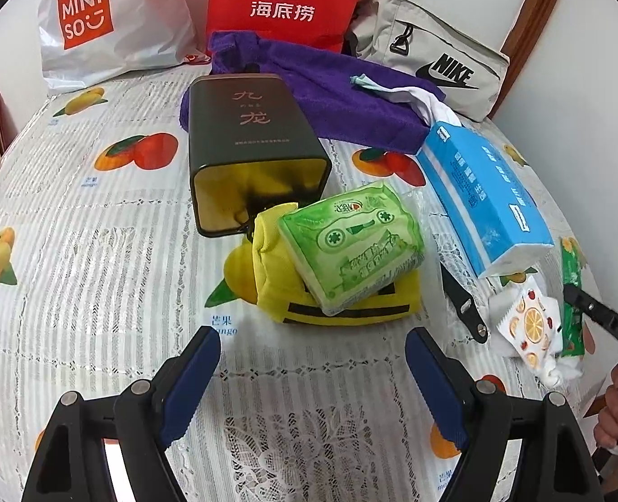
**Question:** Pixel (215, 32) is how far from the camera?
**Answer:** 30.3 cm.

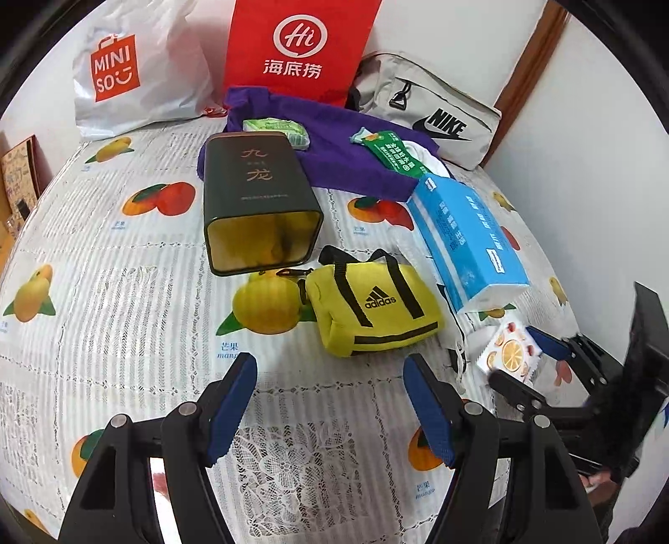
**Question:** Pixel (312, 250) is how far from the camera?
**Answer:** 20.2 cm.

